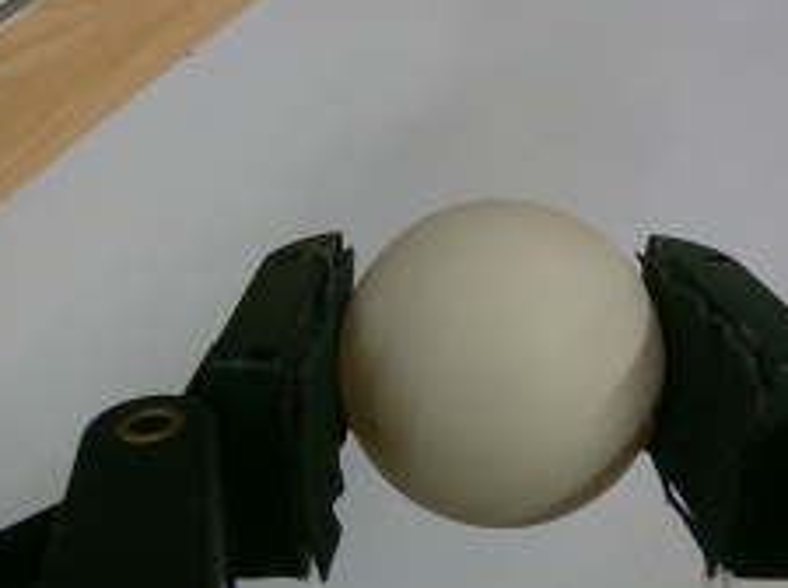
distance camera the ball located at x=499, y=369 Estimated at 8.5 cm.
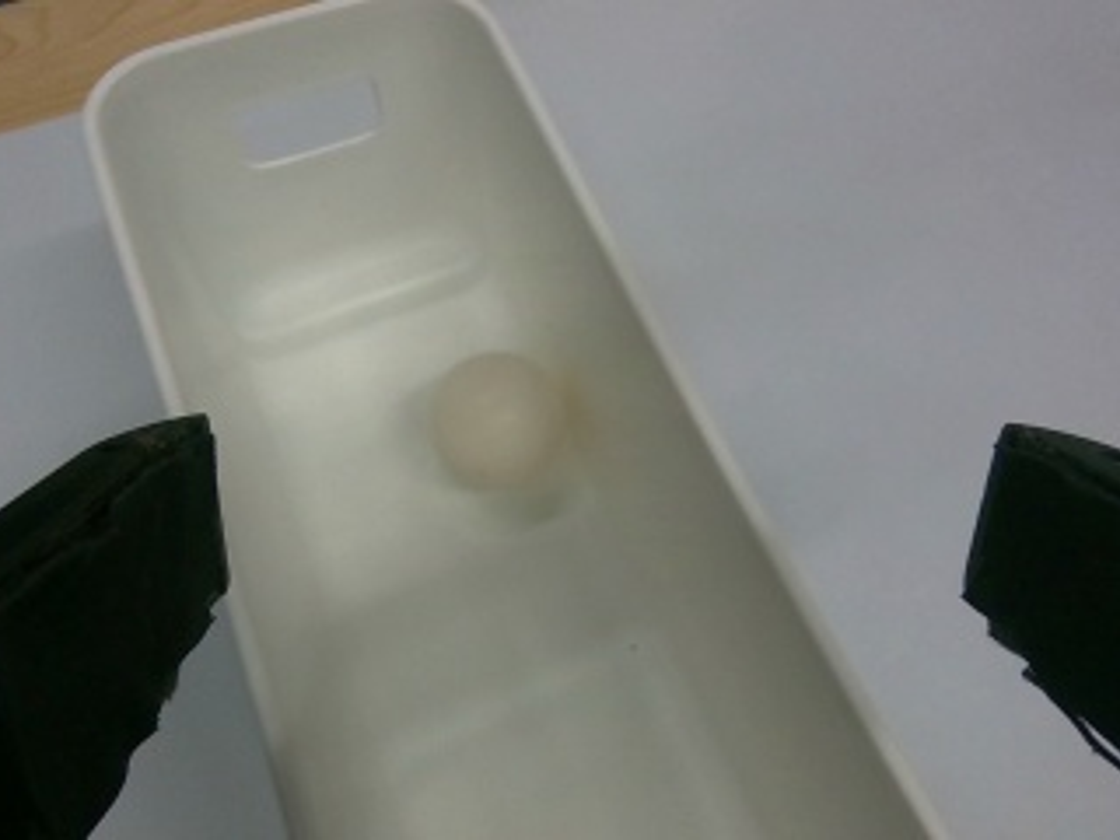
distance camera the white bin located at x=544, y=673 Estimated at 21.8 cm.
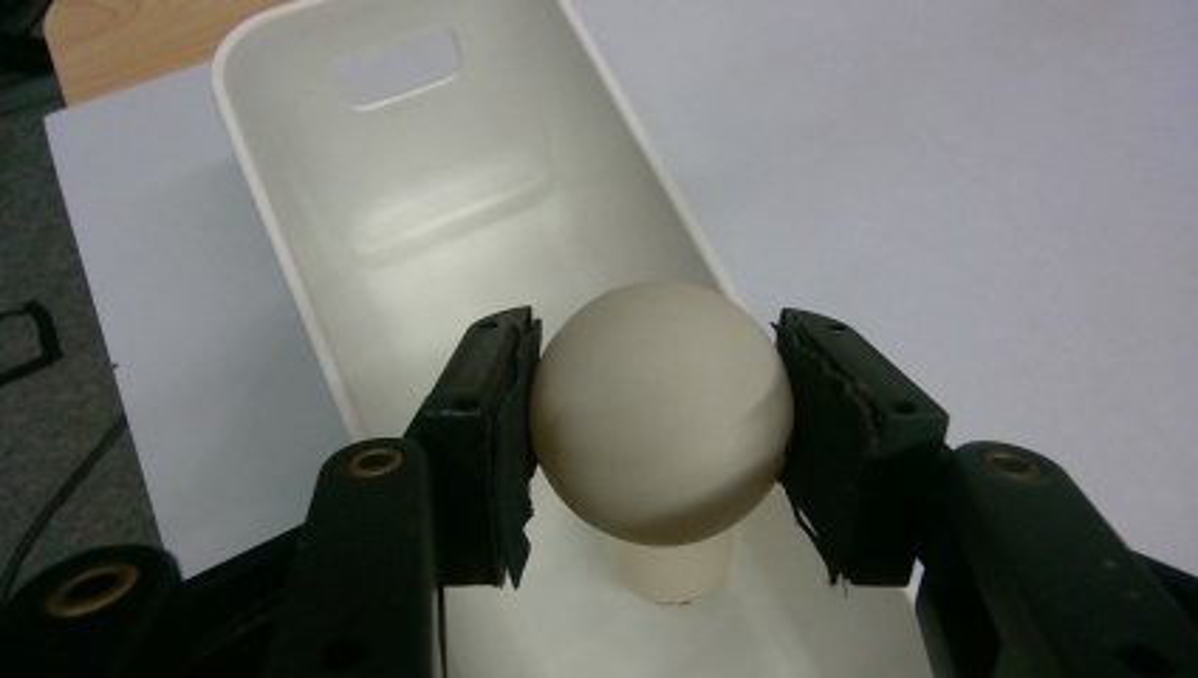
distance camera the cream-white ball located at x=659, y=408 Estimated at 8.6 cm.
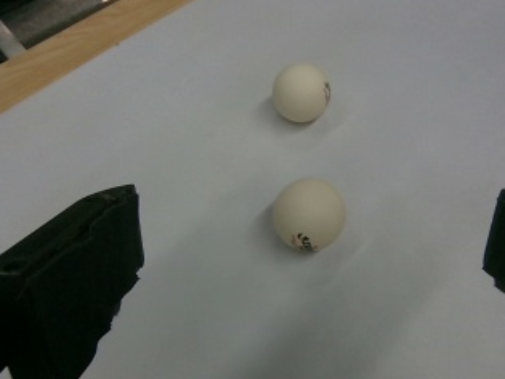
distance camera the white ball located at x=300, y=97 Estimated at 22.7 cm.
